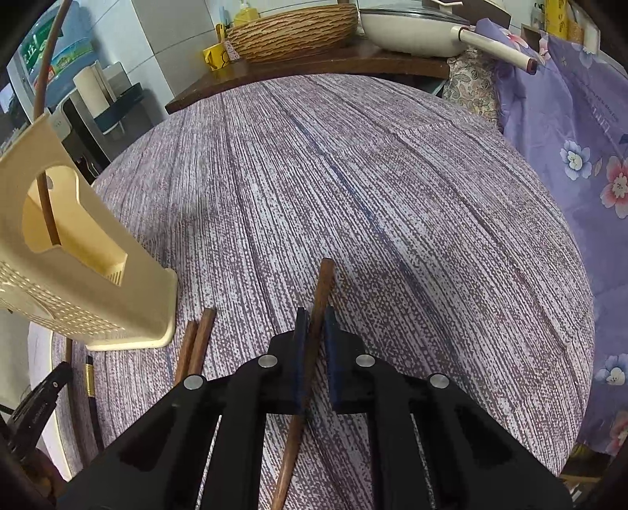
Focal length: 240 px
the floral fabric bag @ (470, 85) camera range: 37.4 centimeters.
